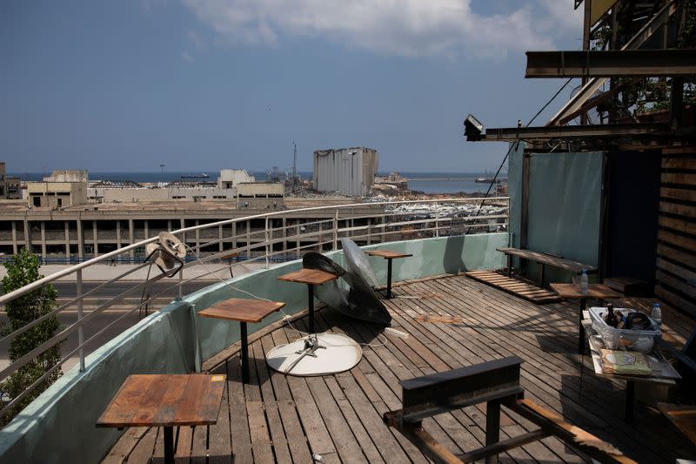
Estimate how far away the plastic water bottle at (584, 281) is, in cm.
558.6
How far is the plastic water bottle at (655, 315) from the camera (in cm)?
454.3
